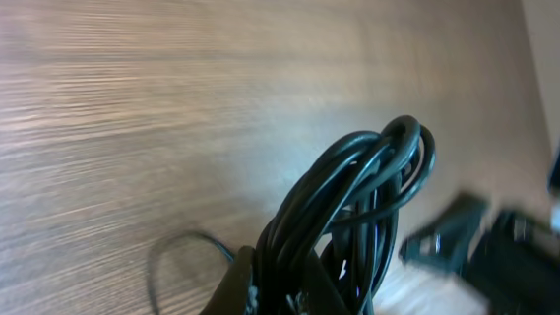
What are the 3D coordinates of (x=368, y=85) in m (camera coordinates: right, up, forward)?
(0.106, 0.087, 0.381)

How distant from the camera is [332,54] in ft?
1.153

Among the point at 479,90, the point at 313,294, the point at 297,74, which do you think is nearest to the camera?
the point at 313,294

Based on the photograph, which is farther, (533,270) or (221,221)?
(221,221)

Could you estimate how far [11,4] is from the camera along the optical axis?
19.6 centimetres

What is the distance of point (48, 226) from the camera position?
19.6 centimetres

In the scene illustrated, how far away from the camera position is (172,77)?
9.80 inches

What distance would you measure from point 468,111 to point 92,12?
530 millimetres

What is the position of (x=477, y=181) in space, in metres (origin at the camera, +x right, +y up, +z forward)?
(0.315, -0.038, 0.509)

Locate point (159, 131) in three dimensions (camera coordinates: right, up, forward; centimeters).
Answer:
(-9.1, 2.0, 24.0)

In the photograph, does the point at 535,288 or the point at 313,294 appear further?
the point at 535,288

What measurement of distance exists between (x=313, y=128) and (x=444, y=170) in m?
0.245

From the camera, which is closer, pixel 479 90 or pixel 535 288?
pixel 535 288

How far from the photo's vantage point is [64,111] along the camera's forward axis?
0.677 ft

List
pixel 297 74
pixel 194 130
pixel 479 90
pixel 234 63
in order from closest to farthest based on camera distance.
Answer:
1. pixel 194 130
2. pixel 234 63
3. pixel 297 74
4. pixel 479 90

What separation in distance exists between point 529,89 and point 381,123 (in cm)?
51.8

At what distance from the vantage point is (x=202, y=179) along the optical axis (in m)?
0.255

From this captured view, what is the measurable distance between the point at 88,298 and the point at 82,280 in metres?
0.013

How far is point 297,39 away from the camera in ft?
1.068

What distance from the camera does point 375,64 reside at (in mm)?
392

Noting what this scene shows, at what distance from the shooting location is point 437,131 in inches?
17.95

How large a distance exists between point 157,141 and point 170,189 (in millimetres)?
37

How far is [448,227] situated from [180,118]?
0.669 ft
